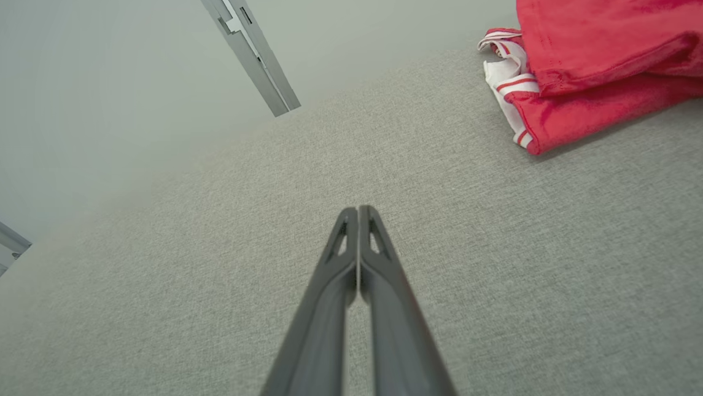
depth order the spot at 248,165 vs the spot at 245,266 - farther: the spot at 248,165
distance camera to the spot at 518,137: 0.215 meters
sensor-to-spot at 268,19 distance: 0.641 meters
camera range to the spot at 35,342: 0.279 meters
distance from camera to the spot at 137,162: 0.831 meters
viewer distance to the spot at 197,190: 0.358 meters
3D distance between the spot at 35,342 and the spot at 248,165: 0.272 meters
